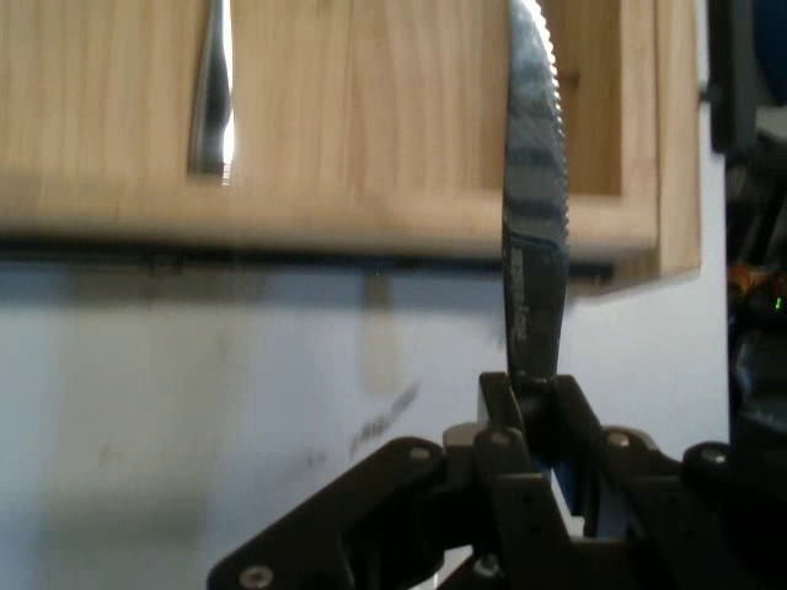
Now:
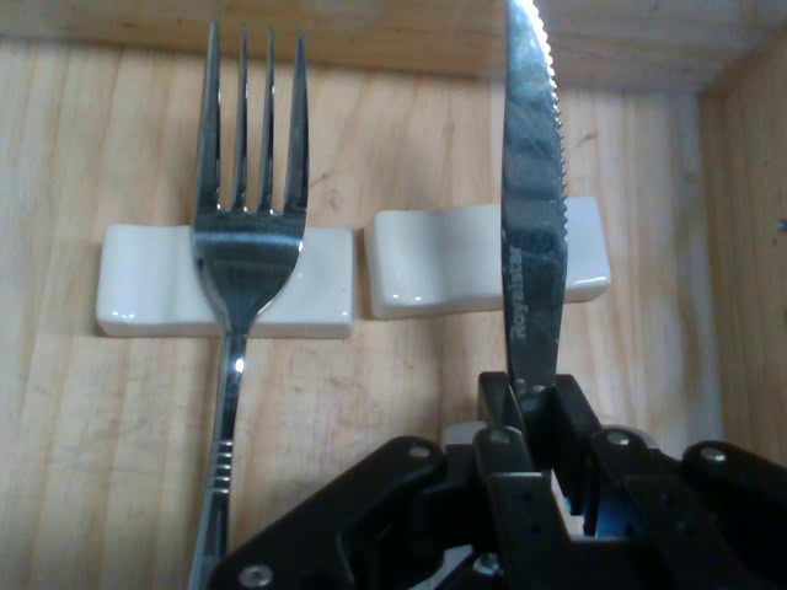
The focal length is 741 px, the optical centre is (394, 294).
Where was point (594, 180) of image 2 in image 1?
out of view
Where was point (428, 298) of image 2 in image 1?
out of view
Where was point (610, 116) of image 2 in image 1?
out of view
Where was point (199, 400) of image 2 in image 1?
out of view
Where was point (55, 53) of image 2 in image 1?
out of view
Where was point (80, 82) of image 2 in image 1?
out of view
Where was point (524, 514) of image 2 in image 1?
on the gripper
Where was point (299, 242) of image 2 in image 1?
out of view
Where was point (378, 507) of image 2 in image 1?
on the gripper
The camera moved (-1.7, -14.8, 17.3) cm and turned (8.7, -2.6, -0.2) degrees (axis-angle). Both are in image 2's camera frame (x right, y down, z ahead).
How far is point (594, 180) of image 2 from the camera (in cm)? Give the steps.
In image 1: out of view, so can't triangulate
Depth ≈ 26.2 cm
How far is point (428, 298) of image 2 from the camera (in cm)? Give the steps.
In image 1: out of view, so can't triangulate
Depth ≈ 23.0 cm
